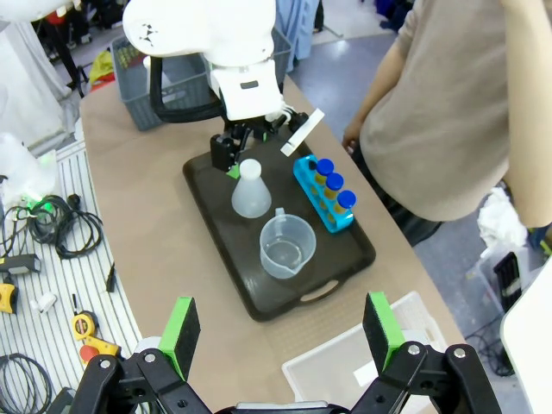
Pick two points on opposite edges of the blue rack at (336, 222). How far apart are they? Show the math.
True size: about 17.4 cm
Opposite edges: (301, 158), (344, 228)
Apparent size = sqrt((344 - 301)^2 + (228 - 158)^2) = 82 px
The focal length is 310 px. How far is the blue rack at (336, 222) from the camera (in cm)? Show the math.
Depth = focal length * true size / apparent size = 310 * 17.4 / 82 = 65.8 cm
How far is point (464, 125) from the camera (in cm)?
47.9
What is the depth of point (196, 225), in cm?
65.0
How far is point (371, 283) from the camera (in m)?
0.621
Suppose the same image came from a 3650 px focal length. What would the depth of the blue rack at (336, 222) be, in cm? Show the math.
Depth = focal length * true size / apparent size = 3650 * 17.4 / 82 = 774.5 cm
